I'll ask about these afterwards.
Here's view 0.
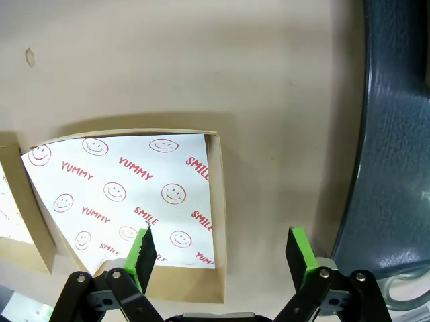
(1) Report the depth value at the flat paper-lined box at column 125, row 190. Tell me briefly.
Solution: It's roughly 17.0 centimetres from the lens.
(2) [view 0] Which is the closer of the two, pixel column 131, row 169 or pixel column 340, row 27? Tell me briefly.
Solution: Pixel column 340, row 27 sits closer.
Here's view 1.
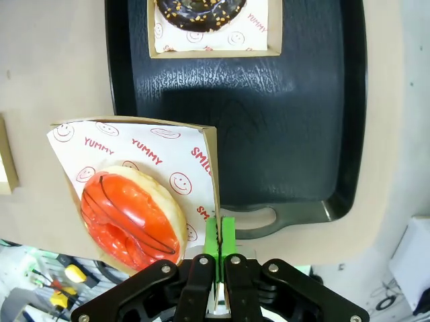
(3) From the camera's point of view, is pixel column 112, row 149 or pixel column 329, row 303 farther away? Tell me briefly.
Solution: Pixel column 112, row 149, by depth.
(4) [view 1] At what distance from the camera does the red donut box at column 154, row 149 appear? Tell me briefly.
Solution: It's about 14.1 centimetres away.
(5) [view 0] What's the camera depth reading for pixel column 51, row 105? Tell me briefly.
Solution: 14.9 centimetres from the camera.
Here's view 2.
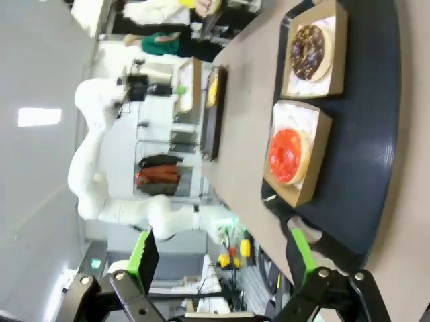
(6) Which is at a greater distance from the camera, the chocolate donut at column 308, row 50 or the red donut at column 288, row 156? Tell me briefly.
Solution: The red donut.
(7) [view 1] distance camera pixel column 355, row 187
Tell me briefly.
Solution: Approximately 27.0 centimetres.
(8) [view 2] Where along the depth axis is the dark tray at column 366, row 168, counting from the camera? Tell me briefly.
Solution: The depth is 25.2 centimetres.
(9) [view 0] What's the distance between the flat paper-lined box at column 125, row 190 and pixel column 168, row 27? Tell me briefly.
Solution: Somewhere around 11.5 centimetres.
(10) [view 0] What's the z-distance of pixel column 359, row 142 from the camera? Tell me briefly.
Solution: Approximately 14.3 centimetres.
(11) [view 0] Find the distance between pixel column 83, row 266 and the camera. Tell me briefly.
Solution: Roughly 19.0 centimetres from the viewpoint.
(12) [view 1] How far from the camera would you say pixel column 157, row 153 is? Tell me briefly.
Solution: The camera is 14.2 centimetres from pixel column 157, row 153.
